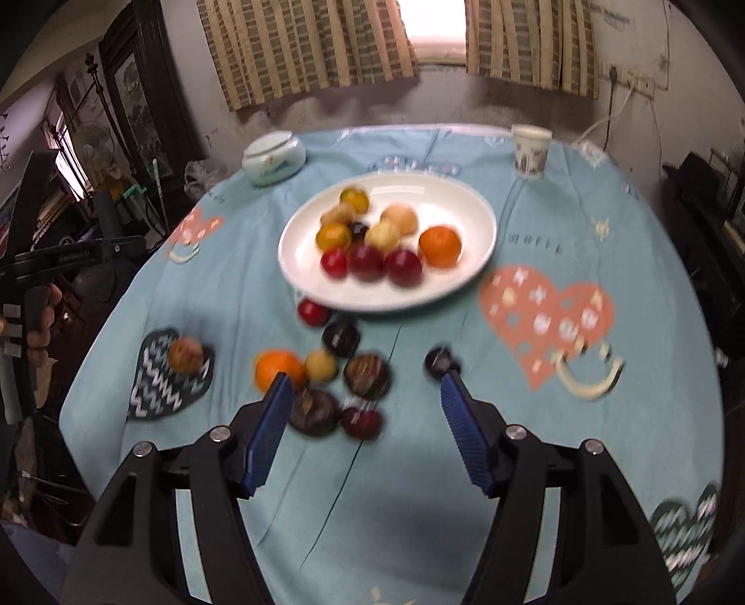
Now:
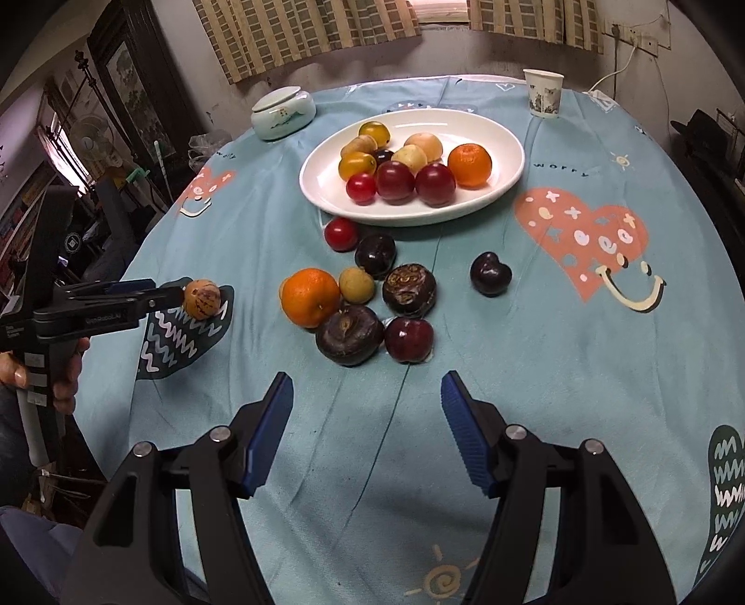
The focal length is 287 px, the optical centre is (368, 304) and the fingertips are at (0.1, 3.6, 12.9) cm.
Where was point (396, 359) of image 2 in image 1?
[351, 436]
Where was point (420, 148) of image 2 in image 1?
[394, 224]
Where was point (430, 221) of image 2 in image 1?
[391, 310]
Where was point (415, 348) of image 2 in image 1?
[365, 432]
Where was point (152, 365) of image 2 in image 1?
[140, 409]
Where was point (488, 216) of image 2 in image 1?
[451, 300]
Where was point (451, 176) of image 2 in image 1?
[418, 261]
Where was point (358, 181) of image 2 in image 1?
[331, 258]
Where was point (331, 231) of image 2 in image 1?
[303, 307]
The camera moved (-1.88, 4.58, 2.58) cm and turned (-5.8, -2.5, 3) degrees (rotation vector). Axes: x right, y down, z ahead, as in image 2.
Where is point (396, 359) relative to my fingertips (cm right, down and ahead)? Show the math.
Same point in image 1: (351, 436)
Lens distortion: too large to triangulate
Depth ≈ 18.5 cm
Right of the camera = (x − centre x) × depth / focal length = (396 − 368) × 18.5 / 287 = 1.8 cm
Down from the camera = (y − centre y) × depth / focal length = (359 − 304) × 18.5 / 287 = 3.5 cm
Offset = (right, down, depth) − fingertips = (1.8, 3.5, 18.5) − (0.1, 3.6, 12.9) = (1.7, -0.1, 5.6) cm
Would the fingertips close on that exact spot? no
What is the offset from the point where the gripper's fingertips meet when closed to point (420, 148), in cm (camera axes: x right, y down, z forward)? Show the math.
Same point in image 1: (394, 224)
Lens distortion: too large to triangulate
Depth ≈ 26.5 cm
Right of the camera ≈ 5.4 cm
Down from the camera ≈ -16.4 cm
Offset = (right, down, depth) − fingertips = (5.4, -16.4, 26.5) − (0.1, 3.6, 12.9) = (5.3, -20.0, 13.6) cm
Would the fingertips close on that exact spot? no
